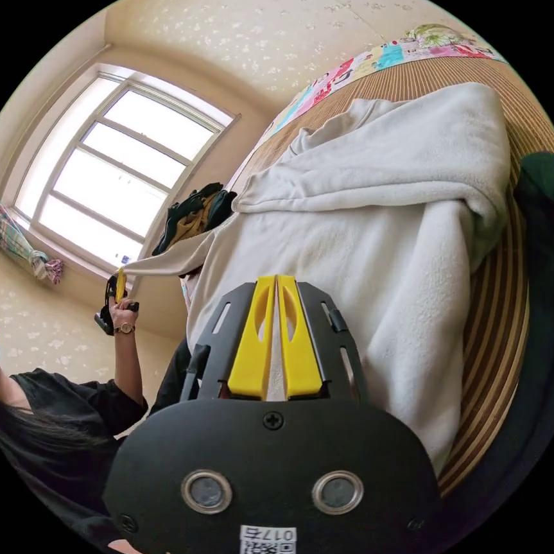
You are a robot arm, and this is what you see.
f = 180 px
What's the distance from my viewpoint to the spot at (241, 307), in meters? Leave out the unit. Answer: 0.093
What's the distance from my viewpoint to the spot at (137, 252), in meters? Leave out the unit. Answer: 1.272
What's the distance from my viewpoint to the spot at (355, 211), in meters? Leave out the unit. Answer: 0.140
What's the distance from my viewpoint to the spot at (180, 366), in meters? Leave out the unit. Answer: 0.395
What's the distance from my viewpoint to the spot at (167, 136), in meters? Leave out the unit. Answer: 1.183
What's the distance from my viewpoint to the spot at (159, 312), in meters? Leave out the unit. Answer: 1.440
